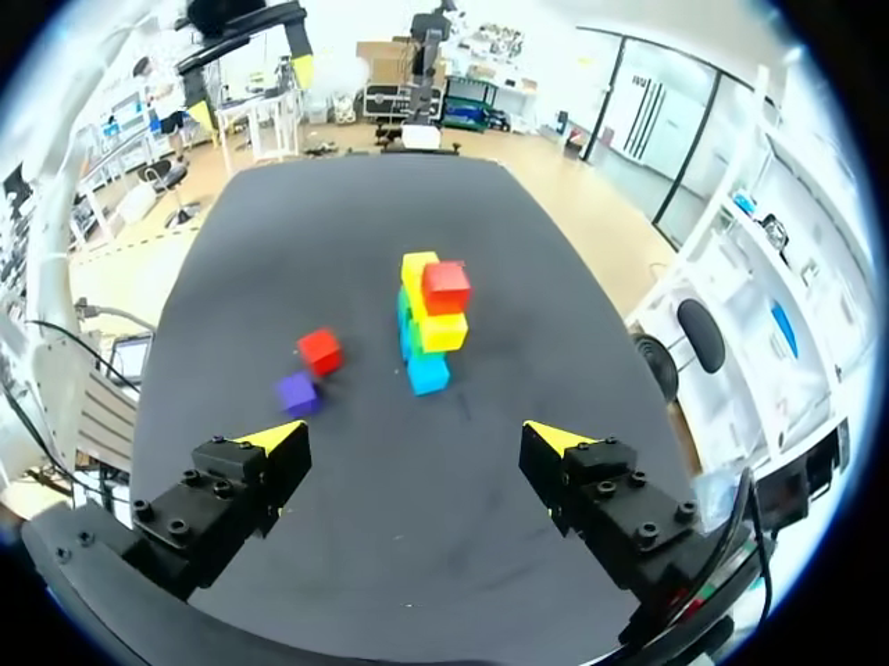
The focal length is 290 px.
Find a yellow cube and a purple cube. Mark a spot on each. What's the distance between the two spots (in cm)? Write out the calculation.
Yellow cube: at (442, 333), depth: about 22.6 cm
Purple cube: at (300, 401), depth: about 23.0 cm
Offset in the image plane: about 13.4 cm
Depth offset = 23.0 - 22.6 = 0.4 cm
Total distance = sqrt(offset in the image plane^2 + depth offset^2) = sqrt(13.4^2 + 0.4^2) = 13.4 cm
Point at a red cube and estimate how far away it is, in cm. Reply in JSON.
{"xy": [320, 347], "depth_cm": 26.5}
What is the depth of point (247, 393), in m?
0.253
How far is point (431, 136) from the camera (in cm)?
207.0
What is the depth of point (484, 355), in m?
0.319
